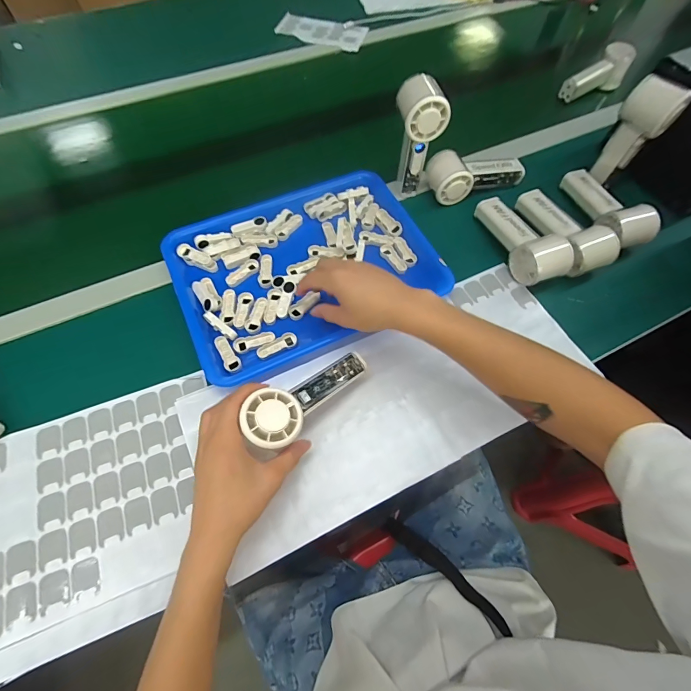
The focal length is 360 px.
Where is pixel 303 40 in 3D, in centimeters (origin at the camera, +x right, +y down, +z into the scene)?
(-9.0, -65.8, 78.3)

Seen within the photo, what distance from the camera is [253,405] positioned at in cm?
33.3

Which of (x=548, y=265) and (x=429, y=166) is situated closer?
(x=548, y=265)

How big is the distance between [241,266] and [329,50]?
0.590 m

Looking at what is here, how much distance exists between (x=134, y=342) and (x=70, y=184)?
57.0 cm

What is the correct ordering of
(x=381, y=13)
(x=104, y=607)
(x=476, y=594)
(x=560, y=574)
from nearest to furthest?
(x=104, y=607), (x=476, y=594), (x=381, y=13), (x=560, y=574)

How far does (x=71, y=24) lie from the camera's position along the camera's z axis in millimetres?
782

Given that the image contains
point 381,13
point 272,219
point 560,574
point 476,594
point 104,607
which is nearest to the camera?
point 104,607

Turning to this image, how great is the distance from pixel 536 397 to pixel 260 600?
52.1 centimetres

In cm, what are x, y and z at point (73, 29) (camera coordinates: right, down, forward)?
(-58.8, -68.6, 78.7)

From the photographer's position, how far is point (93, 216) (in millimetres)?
1015

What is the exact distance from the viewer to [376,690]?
1.312ft

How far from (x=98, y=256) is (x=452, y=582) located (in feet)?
4.012

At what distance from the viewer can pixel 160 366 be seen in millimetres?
670

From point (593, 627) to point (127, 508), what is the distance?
3.745 ft

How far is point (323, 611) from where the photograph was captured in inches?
19.91

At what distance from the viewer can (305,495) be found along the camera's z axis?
1.250 ft

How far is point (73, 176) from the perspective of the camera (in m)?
0.872

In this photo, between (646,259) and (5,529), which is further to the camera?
(646,259)

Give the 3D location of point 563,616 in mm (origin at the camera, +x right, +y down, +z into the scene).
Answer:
(576, 718, 959)

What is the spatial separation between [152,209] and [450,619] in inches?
44.53

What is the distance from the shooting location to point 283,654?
495mm
